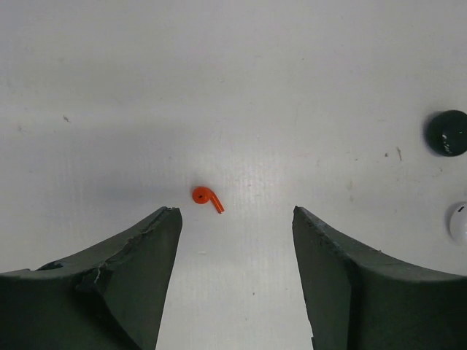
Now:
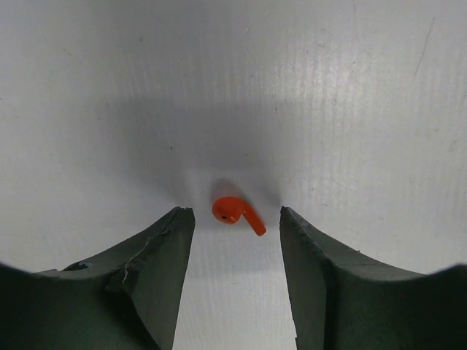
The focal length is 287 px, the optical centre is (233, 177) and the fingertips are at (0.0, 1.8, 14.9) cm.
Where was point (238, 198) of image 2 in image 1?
[208, 187]
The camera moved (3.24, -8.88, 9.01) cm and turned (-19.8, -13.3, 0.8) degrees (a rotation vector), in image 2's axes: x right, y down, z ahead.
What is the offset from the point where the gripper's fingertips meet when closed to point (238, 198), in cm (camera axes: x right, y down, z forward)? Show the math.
Same point in image 1: (208, 187)
Lens distortion: small
Without the rotation = (208, 187) rotated by (19.8, 13.3, -0.8) degrees = (276, 84)
Disparity in y = 84 - 198 = -114 px
Pixels from centre = 84 - 177 = -93 px
Depth = (focal length * move down - pixels from centre * move ahead) / disparity = (287 * (-8.88) - (-93) * 9.01) / (-114) = (-2548.56 - (-837.93)) / (-114) = -1710.63 / (-114) = 15.0 cm
Right of the camera = (x - centre x) * depth / focal length = (238 - 233) * 15.0 / 287 = 0.3 cm
Down from the camera = (y - centre y) * depth / focal length = (198 - 177) * 15.0 / 287 = 1.1 cm
Offset = (right, down, depth) - fingertips = (0.3, 1.1, 15.0) - (0.0, 1.8, 14.9) = (0.3, -0.7, 0.1) cm
Between the fingers? maybe
